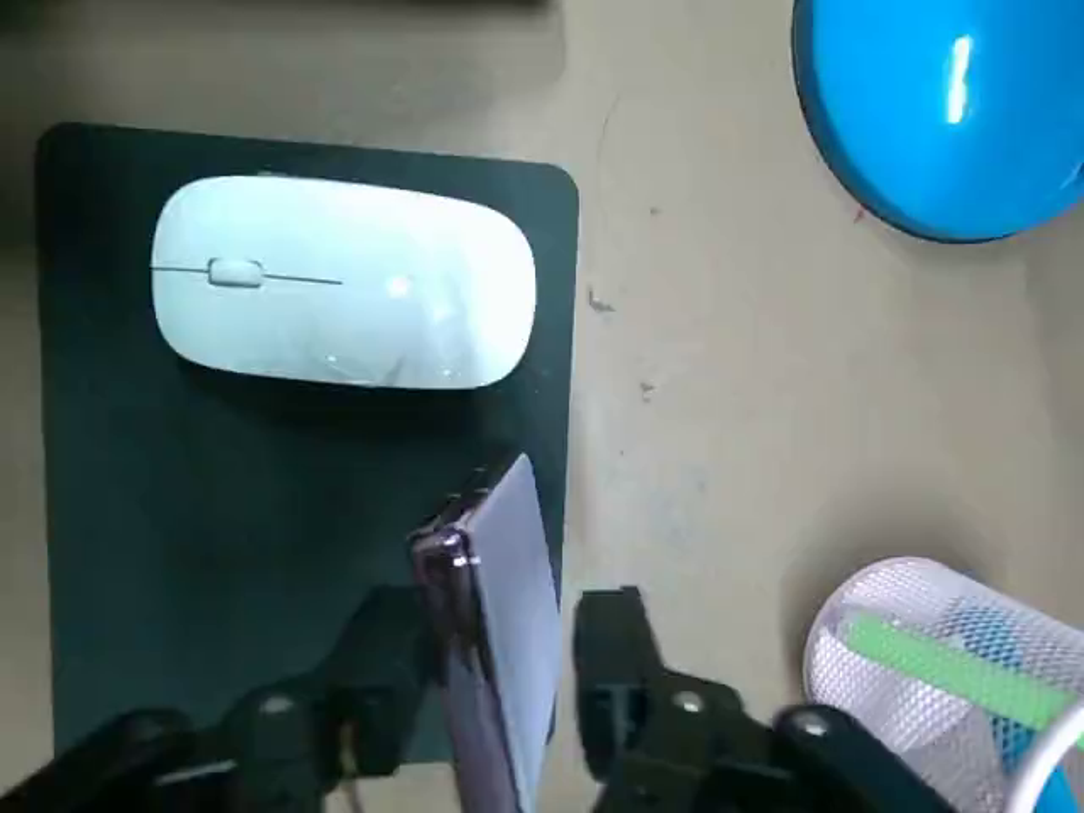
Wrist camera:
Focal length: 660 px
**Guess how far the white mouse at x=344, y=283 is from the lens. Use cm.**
18.6 cm.

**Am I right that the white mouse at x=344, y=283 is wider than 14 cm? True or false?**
False.

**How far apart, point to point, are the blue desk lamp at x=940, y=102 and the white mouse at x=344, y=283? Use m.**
0.213 m.

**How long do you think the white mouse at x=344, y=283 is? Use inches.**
4.3 in.

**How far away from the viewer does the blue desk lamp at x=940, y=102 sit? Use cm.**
22.8 cm.

